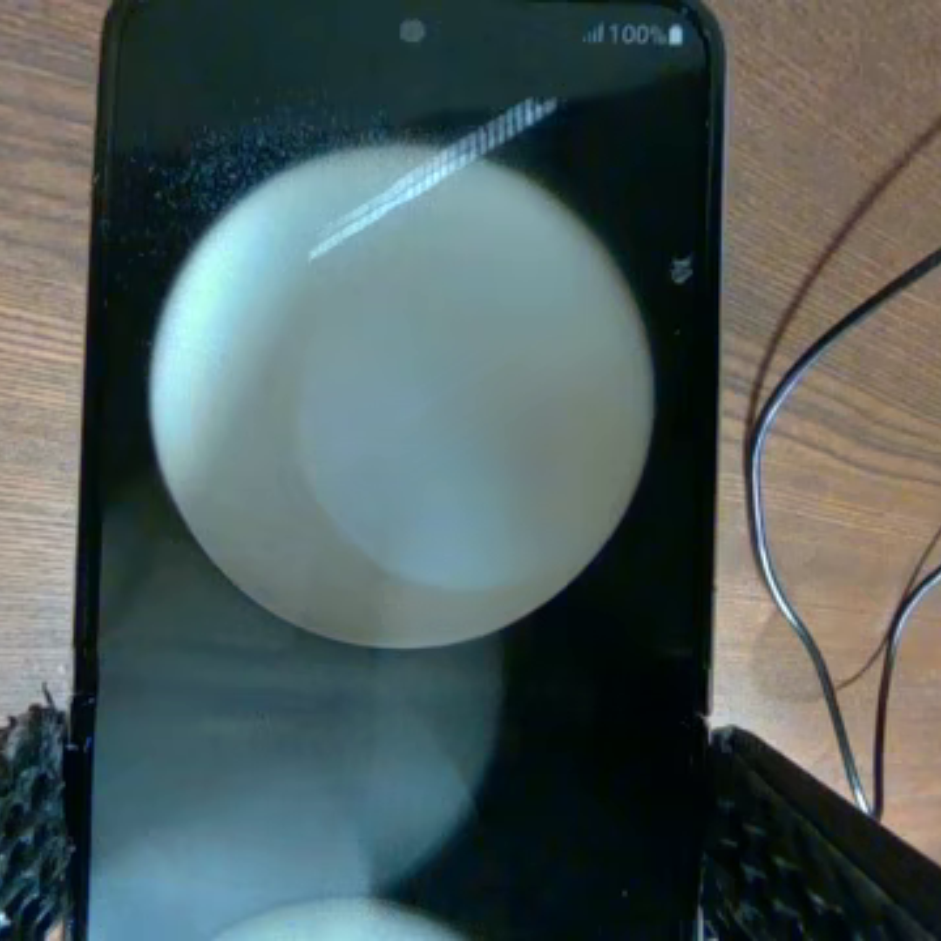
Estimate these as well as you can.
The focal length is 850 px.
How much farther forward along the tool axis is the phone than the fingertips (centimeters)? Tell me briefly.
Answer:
Approx. 1 centimeter.
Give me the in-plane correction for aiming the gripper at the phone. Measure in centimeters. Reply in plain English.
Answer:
Needs 0 centimeters right and 4 centimeters up to point at the phone.
